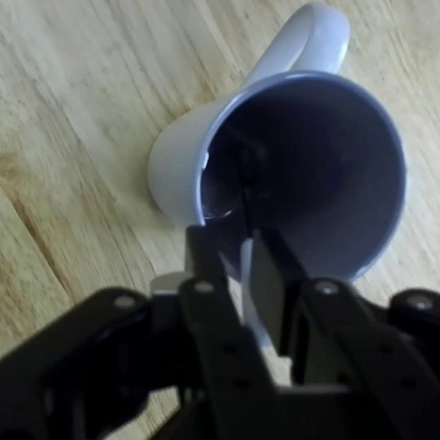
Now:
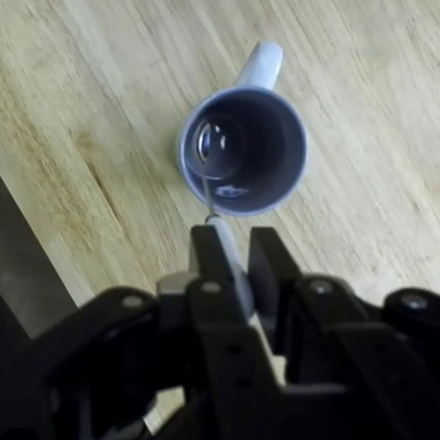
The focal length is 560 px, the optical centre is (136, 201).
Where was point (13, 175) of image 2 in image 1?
out of view
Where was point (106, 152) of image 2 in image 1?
[42, 183]
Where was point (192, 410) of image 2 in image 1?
on the gripper
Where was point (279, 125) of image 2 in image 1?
[336, 140]
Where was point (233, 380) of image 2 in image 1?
on the gripper
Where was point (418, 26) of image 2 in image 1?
out of view
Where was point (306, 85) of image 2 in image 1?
hidden
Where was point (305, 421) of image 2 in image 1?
on the gripper
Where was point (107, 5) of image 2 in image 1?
out of view
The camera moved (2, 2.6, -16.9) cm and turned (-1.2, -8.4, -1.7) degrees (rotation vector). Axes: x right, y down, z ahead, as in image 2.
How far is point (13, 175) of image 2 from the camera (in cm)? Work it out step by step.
In image 1: out of view, so can't triangulate
Depth by eye ≈ 49.1 cm
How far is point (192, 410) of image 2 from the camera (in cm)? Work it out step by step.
In image 1: it moves with the camera, so can't triangulate
Depth by eye ≈ 9.2 cm
